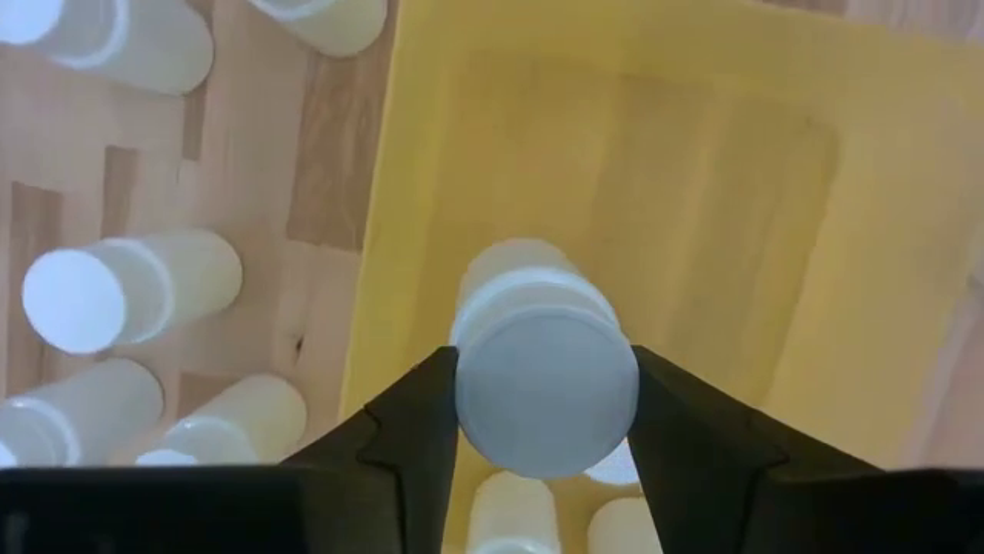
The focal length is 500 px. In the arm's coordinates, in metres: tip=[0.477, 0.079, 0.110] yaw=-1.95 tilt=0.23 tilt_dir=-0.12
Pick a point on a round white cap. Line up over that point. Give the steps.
Round white cap: pixel (548, 368)
Spot straight below the gripper: (543, 366)
Gap right in the picture ~ 0.000 m
Gap up in the picture ~ 0.004 m
Picture right, in the arm's axes = (cos(yaw), sin(yaw)) = (cos(-1.95), sin(-1.95)) = (-0.370, -0.929)
Picture up, in the arm's axes = (-sin(yaw), cos(yaw)) = (0.929, -0.370)
Move = gap right * picture right + gap up * picture up = 0.000 * (-0.370, -0.929) + 0.004 * (0.929, -0.370) = (0.004, -0.001) m
Target = tip + move = (0.477, 0.079) + (0.004, -0.001) = (0.481, 0.078) m
Distance to move = sqrt(0.004**2 + (-0.001)**2) = 0.004 m
Lined up already (within 0.02 m)? 0.004 < 0.02, so yes
